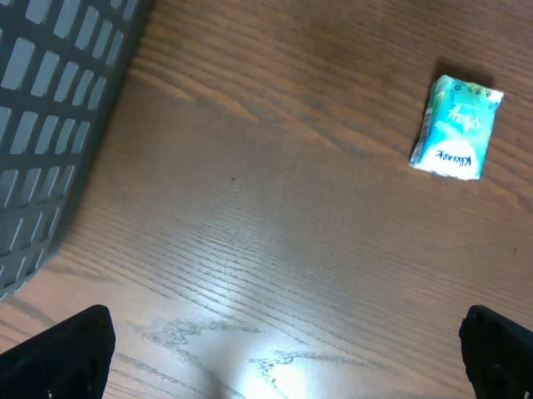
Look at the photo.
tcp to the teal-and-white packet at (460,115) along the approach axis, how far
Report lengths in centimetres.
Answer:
21.2 centimetres.
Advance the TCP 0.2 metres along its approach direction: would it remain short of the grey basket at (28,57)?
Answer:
No.
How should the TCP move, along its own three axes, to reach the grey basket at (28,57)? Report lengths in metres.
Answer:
0.130 metres to the left, 0.058 metres up and 0.124 metres forward.
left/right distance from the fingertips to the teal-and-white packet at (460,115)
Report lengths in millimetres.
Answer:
138 millimetres to the right.
